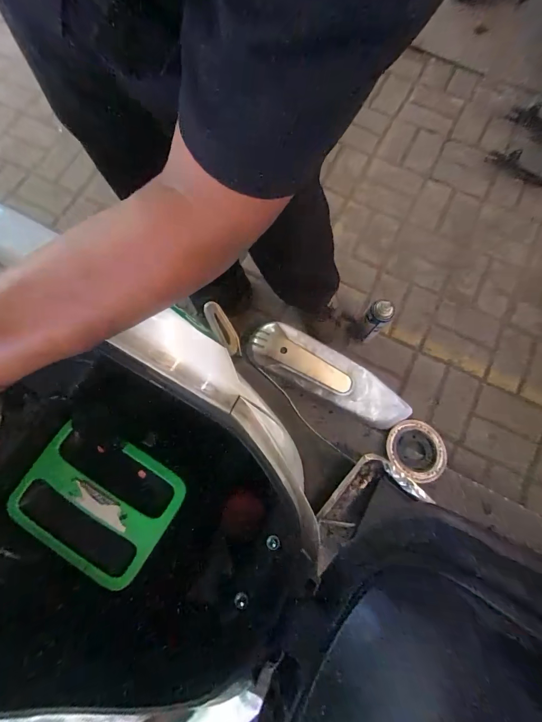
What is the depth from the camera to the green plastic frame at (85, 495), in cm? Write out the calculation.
Edges: (36, 459), (157, 544)
Real size across the view ≈ 17.2 cm
Size in pixels = √((157 − 36)² + (544 − 459)²) = 148 px
Focal length ≈ 330 px
Distance = focal length × real size ÷ size in pixels = 330 × 17.2 ÷ 148 = 38.4 cm
